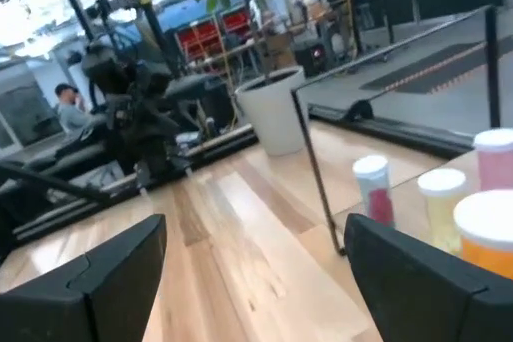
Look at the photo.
> How far laterally do the gripper fingers have to travel to be aligned with the white cap located at (x=497, y=214)? I need it in centimetres. No need to be exact. Number only. Use signs: + is right.
+13
> What lateral offset do the fingertips have to make up to be aligned with the small bottle located at (x=497, y=142)? I need it in centimetres. No need to be exact. Number only. Use signs: + is right.
+18
